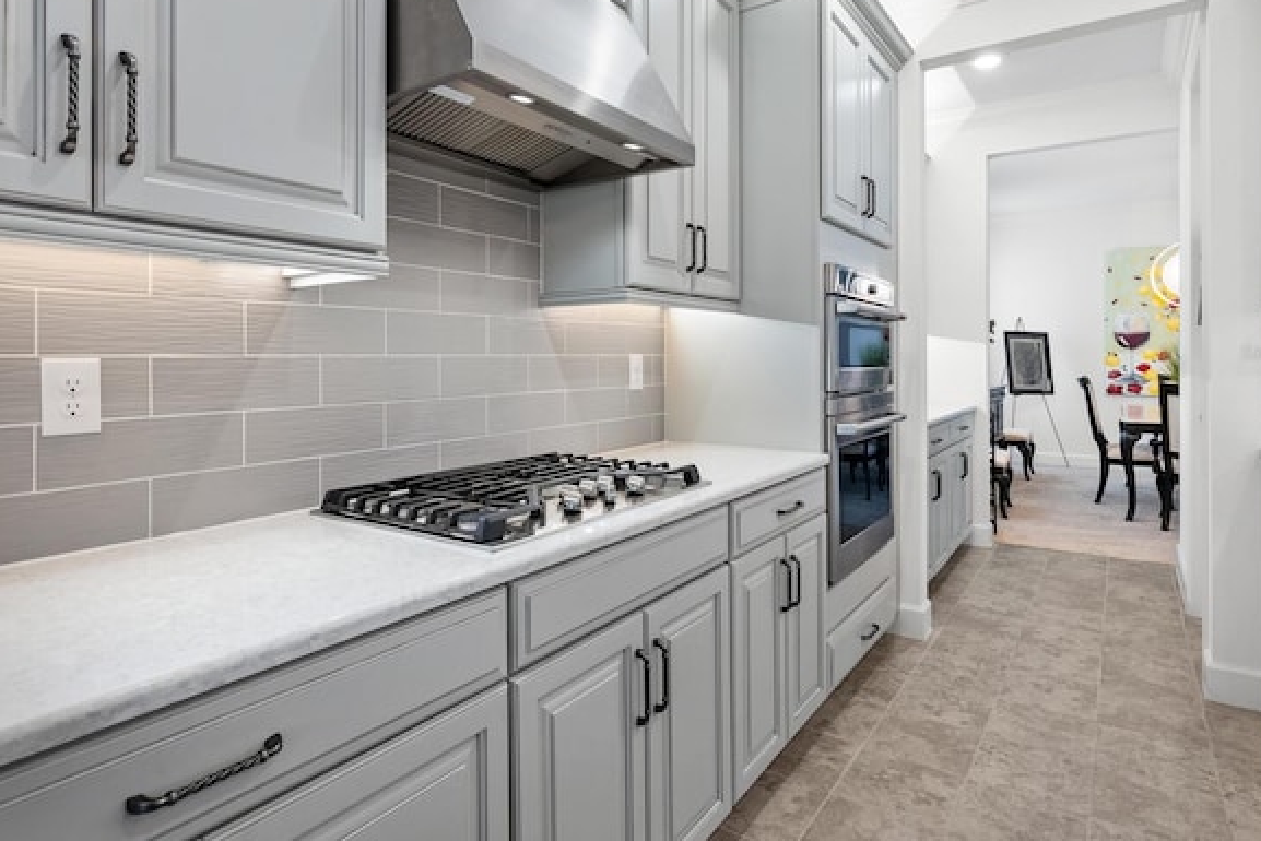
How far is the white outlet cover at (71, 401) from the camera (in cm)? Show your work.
Endpoints: (71, 357), (71, 435)
Actual size ≈ 13.3 cm
Apparent size = 435 − 357 = 78 px
Focal length ≈ 730 px
Distance = focal length × actual size ÷ apparent size = 730 × 13.3 ÷ 78 = 124.5 cm
